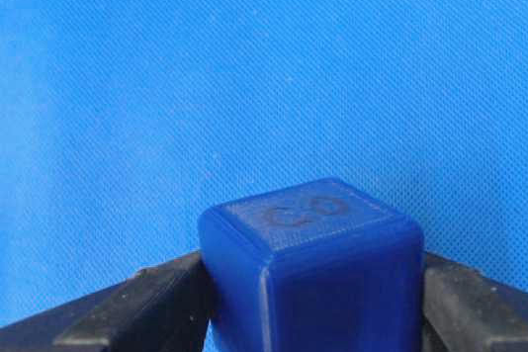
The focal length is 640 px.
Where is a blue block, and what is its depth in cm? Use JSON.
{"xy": [311, 295], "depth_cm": 11.8}
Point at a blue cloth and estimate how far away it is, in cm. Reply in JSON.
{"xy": [444, 112], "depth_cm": 19.7}
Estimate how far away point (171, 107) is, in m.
0.211
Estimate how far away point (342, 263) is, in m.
0.119
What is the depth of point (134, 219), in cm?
20.5
